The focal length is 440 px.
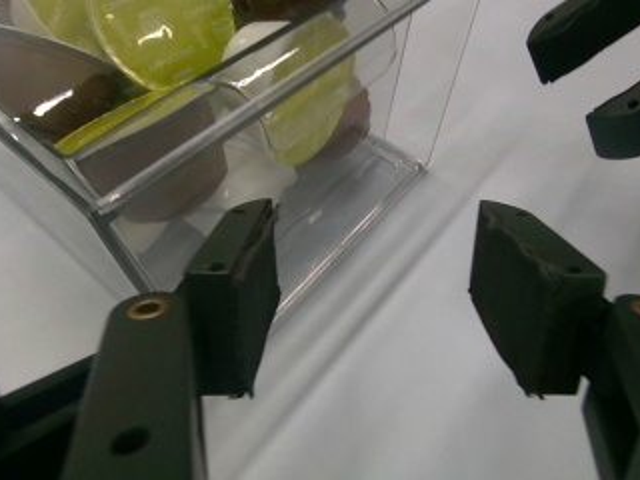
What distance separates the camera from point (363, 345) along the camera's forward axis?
0.181 m

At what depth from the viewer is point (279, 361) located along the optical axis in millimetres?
177

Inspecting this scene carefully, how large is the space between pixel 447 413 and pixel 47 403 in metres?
0.139

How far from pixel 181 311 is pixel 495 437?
140mm

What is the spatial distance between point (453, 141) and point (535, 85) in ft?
0.290

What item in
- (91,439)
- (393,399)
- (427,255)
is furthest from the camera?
(427,255)

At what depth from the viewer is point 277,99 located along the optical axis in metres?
0.101

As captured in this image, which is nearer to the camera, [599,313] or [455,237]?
[599,313]

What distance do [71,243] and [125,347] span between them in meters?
0.160

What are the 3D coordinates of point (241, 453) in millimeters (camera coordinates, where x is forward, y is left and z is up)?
(159, 28, -77)

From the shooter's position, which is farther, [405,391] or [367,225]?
[367,225]

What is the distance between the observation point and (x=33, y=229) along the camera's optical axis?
0.699 ft

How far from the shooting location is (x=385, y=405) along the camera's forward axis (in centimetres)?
16.7

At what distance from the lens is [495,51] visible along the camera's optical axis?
306mm

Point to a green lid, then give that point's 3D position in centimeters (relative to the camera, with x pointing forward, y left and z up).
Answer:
(159,33), at (16.6, 6.0, 7.7)

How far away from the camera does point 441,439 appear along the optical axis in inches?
6.31

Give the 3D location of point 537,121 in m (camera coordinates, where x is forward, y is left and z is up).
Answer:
(0.263, -0.136, 0.075)

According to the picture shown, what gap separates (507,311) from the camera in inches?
3.47
